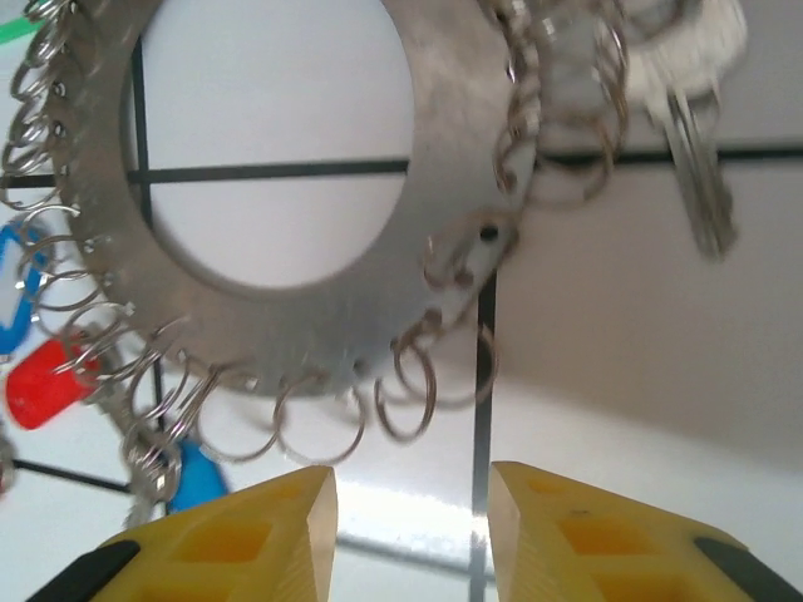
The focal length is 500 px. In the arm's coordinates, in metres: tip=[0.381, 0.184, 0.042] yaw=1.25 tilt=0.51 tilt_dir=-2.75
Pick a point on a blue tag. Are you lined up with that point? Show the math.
Blue tag: at (20, 307)
Where the gripper would land: (453, 435)
Error right in the picture ~ -0.149 m
Error up in the picture ~ 0.031 m
Picture right, in the arm's axes = (cos(yaw), sin(yaw)) = (cos(1.25), sin(1.25)) = (0.315, 0.949)
Picture up, in the arm's axes = (-sin(yaw), cos(yaw)) = (-0.949, 0.315)
Move = error right * picture right + error up * picture up = -0.149 * (0.315, 0.949) + 0.031 * (-0.949, 0.315) = (-0.076, -0.132) m
Goal = tip + move = (0.381, 0.184) + (-0.076, -0.132) = (0.305, 0.052) m
Length of the move = sqrt((-0.076)**2 + (-0.132)**2) = 0.152 m
Lined up (within 0.02 m)? 0.152 >= 0.02, so no
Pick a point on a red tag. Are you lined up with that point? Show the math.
Red tag: at (40, 394)
Where the gripper would land: (453, 435)
Error right in the picture ~ -0.144 m
Error up in the picture ~ 0.001 m
Picture right, in the arm's axes = (cos(yaw), sin(yaw)) = (cos(1.25), sin(1.25)) = (0.315, 0.949)
Picture up, in the arm's axes = (-sin(yaw), cos(yaw)) = (-0.949, 0.315)
Move = error right * picture right + error up * picture up = -0.144 * (0.315, 0.949) + 0.001 * (-0.949, 0.315) = (-0.046, -0.136) m
Goal = tip + move = (0.381, 0.184) + (-0.046, -0.136) = (0.335, 0.048) m
Length of the move = sqrt((-0.046)**2 + (-0.136)**2) = 0.144 m
Lined up (within 0.02 m)? 0.144 >= 0.02, so no
